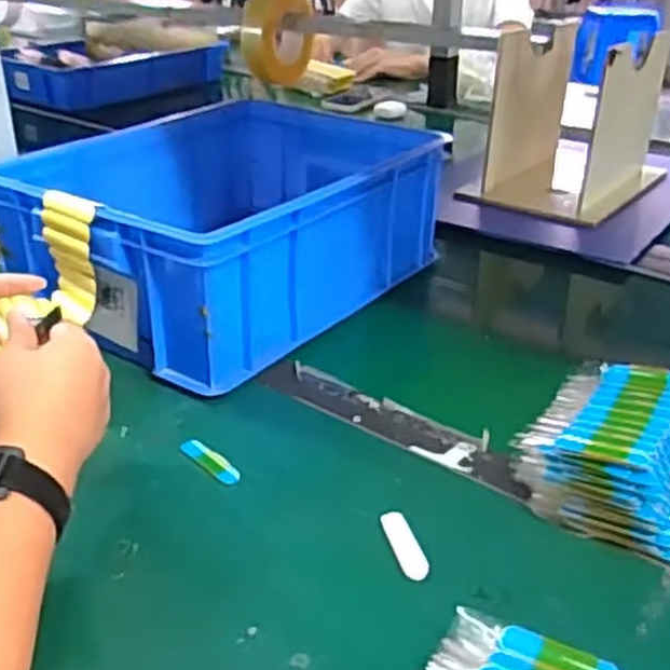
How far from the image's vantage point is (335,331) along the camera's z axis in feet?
2.834

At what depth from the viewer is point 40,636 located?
1.554 feet

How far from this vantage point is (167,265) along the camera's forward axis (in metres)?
0.675

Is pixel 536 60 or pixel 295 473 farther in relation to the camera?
pixel 536 60

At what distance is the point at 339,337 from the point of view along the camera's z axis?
869 mm

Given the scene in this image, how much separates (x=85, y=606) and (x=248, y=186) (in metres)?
0.676

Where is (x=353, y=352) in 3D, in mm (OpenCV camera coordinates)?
(19, 19, 892)

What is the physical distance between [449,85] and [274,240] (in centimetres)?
104.6

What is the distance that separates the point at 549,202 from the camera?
126.2cm

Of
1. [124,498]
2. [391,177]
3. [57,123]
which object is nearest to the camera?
[124,498]

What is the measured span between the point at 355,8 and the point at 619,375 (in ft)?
6.450

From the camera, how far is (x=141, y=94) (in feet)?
5.557

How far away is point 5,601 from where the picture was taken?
0.440 m

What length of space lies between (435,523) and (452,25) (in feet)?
4.049

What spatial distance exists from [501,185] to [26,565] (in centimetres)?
93.0

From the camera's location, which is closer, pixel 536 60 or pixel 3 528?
pixel 3 528

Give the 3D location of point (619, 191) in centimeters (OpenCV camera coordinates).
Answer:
(39.6, -19.9, 116.8)

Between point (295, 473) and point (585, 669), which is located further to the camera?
point (295, 473)

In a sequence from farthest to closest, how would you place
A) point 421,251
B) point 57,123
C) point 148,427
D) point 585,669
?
point 57,123 → point 421,251 → point 148,427 → point 585,669

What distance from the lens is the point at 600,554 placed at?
54.5cm

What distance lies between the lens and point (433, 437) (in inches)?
25.67

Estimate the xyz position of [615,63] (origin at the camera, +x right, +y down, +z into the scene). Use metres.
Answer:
(0.348, -0.337, 1.046)

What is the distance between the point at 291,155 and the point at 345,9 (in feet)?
5.012
